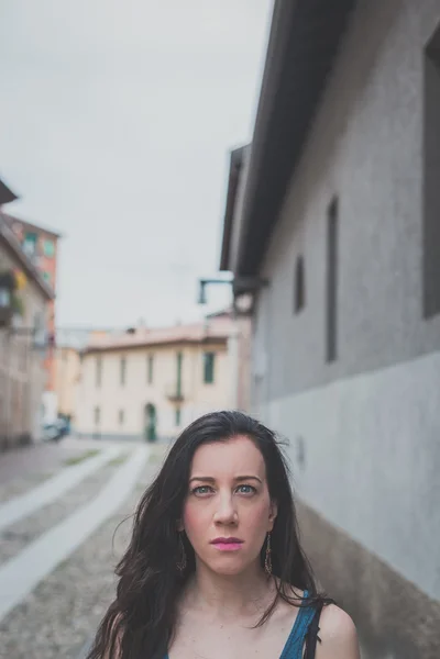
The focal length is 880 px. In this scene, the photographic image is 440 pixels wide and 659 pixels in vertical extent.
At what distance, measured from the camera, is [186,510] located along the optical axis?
5.49ft

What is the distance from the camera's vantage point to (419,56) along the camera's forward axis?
159 inches

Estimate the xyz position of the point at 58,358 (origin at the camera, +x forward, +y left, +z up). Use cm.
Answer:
(6500, 1197, -216)

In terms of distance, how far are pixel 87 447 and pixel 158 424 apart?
13.4 m

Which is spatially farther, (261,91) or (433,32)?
(261,91)

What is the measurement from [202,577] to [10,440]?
103 ft

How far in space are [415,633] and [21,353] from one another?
3123 centimetres

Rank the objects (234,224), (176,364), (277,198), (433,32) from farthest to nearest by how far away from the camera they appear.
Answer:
(176,364)
(234,224)
(277,198)
(433,32)

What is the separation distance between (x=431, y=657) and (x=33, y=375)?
3569cm

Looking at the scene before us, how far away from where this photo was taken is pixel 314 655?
1.51 meters

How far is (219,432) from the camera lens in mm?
1689

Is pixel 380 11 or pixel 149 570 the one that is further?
pixel 380 11

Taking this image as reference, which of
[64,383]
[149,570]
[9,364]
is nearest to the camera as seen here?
[149,570]

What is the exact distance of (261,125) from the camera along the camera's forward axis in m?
7.28

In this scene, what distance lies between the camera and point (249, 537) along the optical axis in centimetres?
161

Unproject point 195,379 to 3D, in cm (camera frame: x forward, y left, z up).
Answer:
(4912, 139, -281)

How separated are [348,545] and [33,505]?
28.0 ft

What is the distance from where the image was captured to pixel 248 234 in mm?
12109

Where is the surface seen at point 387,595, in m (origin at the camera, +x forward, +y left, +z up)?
(4.37, -0.84, -1.33)

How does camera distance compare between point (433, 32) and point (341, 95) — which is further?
point (341, 95)

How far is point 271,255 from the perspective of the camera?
12.7m

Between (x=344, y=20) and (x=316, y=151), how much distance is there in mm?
1780

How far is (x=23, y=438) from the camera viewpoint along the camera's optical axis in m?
35.0
